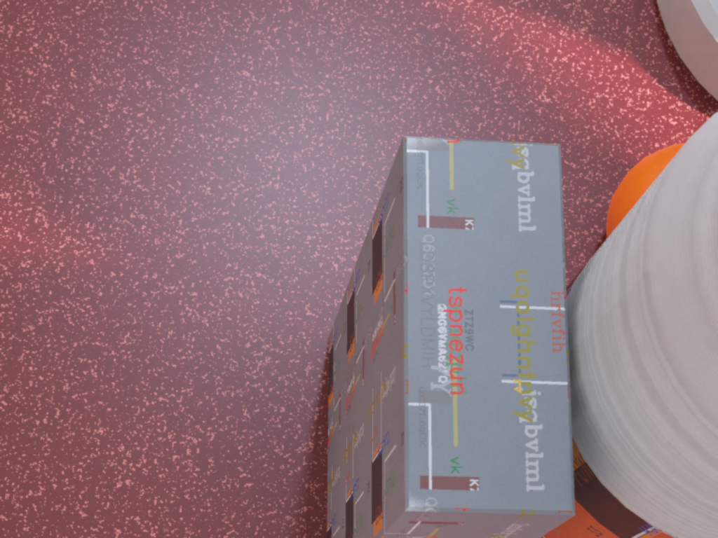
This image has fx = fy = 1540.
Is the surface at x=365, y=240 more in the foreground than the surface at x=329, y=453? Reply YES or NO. YES
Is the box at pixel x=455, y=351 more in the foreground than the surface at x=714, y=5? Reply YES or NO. YES
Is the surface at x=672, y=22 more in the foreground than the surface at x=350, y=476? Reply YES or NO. NO
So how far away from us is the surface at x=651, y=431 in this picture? Approximately 0.325 m.
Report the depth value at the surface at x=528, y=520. 0.350 m, roughly.
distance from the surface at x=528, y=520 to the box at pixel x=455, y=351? Estimated: 0.042 m.
